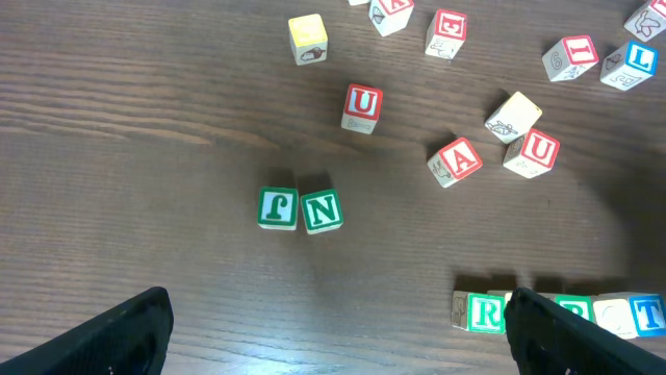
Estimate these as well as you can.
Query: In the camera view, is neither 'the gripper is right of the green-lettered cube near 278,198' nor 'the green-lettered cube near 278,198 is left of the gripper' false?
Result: yes
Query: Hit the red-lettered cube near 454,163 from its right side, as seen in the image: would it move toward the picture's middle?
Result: yes
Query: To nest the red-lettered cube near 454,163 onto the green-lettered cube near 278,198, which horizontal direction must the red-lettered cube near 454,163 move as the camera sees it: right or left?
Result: left
